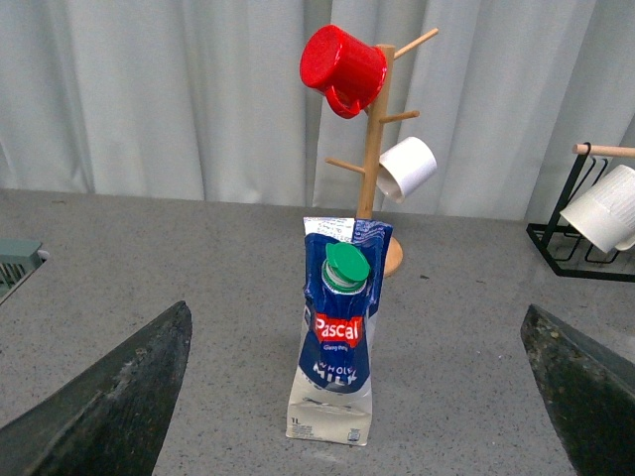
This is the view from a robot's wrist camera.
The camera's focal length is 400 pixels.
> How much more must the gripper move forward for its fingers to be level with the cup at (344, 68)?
36 cm
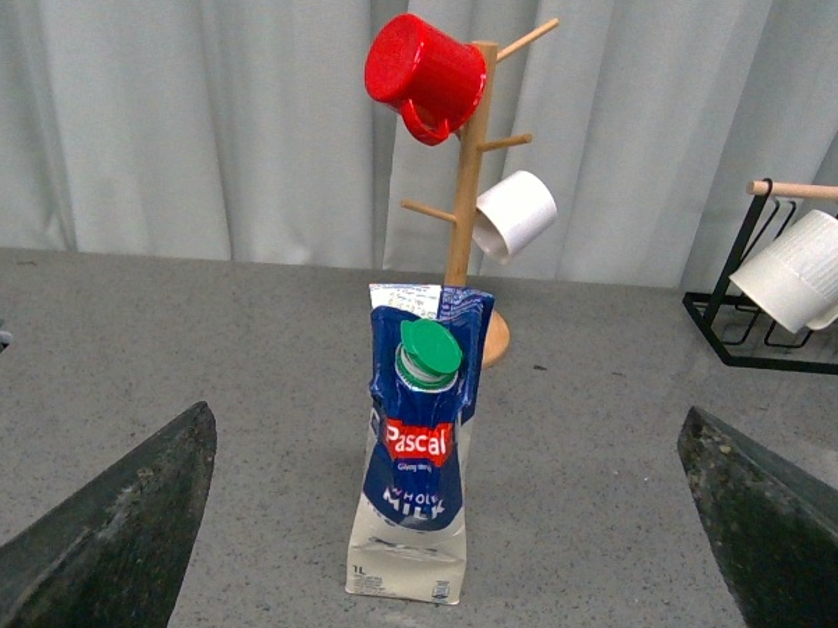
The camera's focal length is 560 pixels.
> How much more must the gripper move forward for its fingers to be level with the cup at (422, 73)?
36 cm
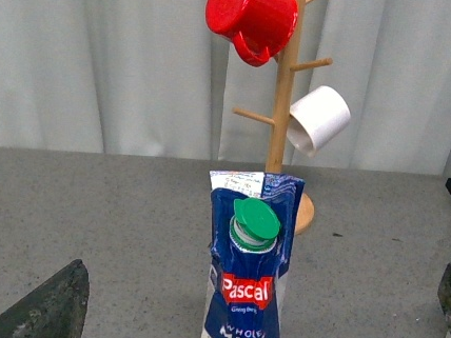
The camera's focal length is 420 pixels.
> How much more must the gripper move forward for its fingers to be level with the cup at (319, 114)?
42 cm
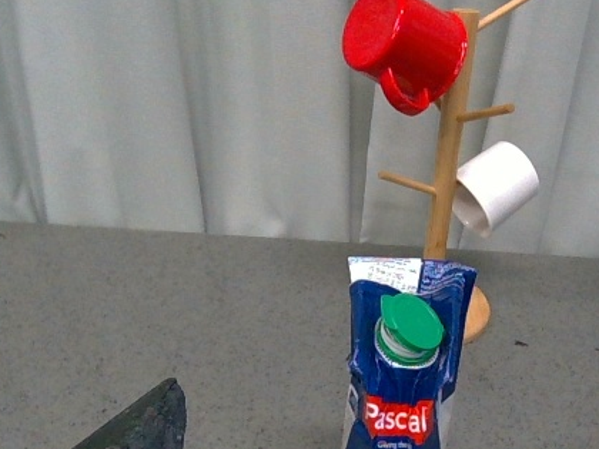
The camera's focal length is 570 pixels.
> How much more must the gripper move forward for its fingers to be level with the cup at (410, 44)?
36 cm
